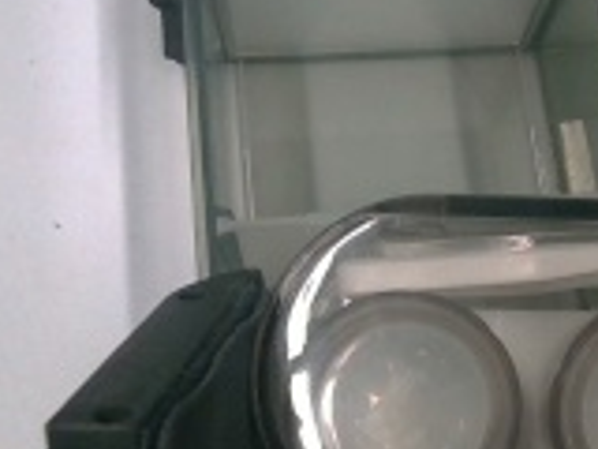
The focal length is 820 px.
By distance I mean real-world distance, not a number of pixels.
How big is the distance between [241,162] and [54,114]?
3.7cm

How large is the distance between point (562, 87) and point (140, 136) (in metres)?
0.082

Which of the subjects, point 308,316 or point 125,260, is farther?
point 125,260

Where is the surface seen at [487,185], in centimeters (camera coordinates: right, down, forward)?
(3.8, -0.8, 16.1)

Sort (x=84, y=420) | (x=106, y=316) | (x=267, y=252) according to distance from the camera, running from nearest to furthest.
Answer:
(x=84, y=420), (x=267, y=252), (x=106, y=316)

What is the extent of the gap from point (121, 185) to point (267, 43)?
3.9cm

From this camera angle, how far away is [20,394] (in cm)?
15.3

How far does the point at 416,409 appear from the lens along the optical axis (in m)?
0.079

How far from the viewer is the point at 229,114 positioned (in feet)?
0.529

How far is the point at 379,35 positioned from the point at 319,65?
0.046 ft

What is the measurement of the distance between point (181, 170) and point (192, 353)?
3.58 inches

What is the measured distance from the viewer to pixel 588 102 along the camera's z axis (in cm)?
13.7

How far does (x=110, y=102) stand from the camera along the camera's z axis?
0.169 m

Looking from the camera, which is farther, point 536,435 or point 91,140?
point 91,140

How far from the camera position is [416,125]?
165mm

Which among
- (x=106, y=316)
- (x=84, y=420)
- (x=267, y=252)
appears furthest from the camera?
(x=106, y=316)

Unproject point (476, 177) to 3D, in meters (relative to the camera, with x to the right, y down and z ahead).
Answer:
(0.036, -0.009, 0.161)

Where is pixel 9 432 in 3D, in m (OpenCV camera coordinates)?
(-0.049, 0.036, 0.151)

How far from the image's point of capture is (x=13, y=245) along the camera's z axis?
6.33 inches

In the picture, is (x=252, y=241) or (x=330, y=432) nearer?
(x=330, y=432)

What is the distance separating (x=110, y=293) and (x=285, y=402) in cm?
8.2

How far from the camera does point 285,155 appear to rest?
0.537ft

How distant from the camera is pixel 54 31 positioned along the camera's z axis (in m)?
0.173
